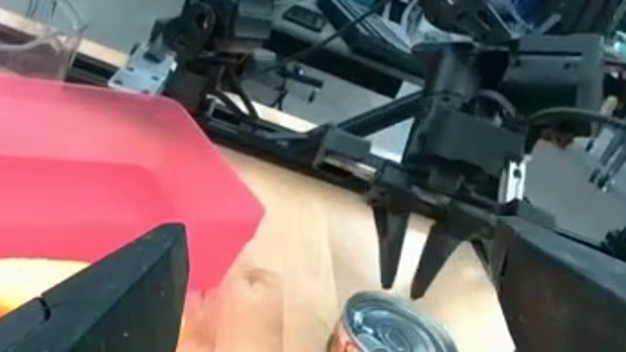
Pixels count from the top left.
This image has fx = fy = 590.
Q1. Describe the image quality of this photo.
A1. The photo is somewhat blurry and low in detail.

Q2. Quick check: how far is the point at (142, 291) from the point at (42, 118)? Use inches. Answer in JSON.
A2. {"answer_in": 16.9}

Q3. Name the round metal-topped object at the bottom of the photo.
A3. A can

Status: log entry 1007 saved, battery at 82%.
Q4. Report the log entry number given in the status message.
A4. The log entry number is 1007.

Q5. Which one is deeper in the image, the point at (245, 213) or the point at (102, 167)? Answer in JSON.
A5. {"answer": "point at (102, 167)"}

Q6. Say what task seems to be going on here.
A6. Robot arms handling tabletop objects

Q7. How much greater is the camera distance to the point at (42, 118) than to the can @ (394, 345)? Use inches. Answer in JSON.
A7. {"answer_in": 3.1}

